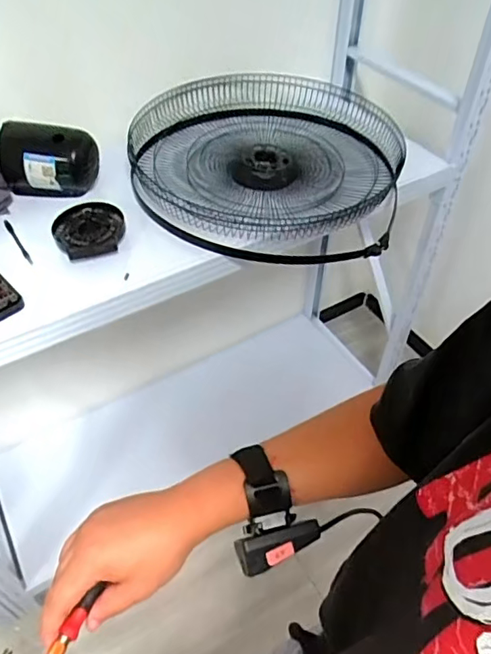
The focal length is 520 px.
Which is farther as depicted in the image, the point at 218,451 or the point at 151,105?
the point at 218,451

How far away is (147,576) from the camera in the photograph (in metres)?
0.40

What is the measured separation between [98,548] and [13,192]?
73.9 cm

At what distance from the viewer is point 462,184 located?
1117 millimetres

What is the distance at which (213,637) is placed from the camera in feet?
4.23

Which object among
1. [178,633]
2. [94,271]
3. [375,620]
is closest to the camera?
[375,620]

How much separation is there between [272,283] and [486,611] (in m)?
1.45

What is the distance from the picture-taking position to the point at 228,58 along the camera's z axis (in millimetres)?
1026

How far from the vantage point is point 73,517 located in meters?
1.56

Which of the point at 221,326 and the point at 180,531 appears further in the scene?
the point at 221,326

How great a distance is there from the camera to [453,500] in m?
0.31

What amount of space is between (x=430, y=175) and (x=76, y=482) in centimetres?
129.8

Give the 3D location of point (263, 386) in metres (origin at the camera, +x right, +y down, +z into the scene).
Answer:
(0.060, 0.199, 1.749)

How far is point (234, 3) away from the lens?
2.578 ft

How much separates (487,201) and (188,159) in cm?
71.7

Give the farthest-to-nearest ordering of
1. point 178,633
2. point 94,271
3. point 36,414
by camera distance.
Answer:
point 36,414 → point 178,633 → point 94,271

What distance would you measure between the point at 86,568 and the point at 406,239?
3.309 feet

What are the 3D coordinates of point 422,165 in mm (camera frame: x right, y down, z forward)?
(341, -313, 1006)

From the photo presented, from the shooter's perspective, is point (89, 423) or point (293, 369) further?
point (293, 369)

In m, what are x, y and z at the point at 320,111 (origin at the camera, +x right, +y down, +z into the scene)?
(0.169, -0.483, 1.165)

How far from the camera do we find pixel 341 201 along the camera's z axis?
94.4 cm

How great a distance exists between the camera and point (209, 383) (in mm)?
1690

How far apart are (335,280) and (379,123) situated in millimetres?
810
